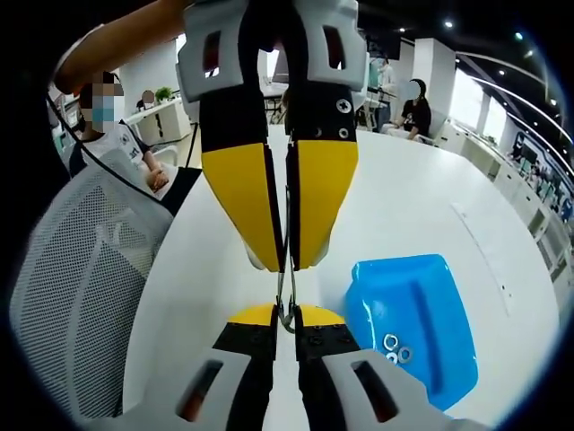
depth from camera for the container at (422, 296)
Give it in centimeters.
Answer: ~18 cm
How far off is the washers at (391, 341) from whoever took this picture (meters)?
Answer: ~0.15 m
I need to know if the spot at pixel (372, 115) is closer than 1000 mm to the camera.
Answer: no
